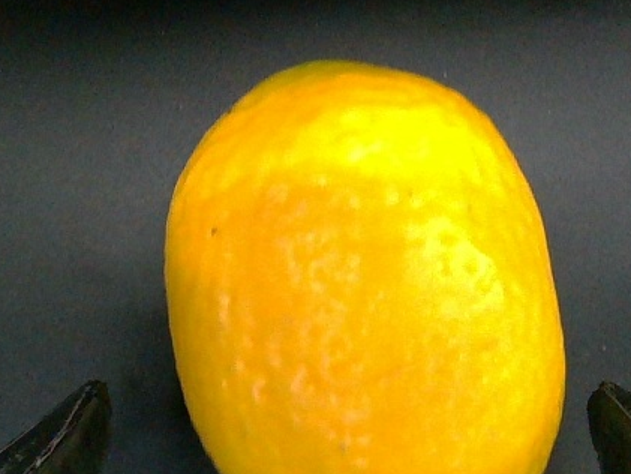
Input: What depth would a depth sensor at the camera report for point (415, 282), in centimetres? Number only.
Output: 7.0
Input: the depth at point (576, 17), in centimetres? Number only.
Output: 13.9
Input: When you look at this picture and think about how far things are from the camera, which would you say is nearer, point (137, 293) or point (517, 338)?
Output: point (517, 338)
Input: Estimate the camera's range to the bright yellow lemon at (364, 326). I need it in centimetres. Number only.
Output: 7.0
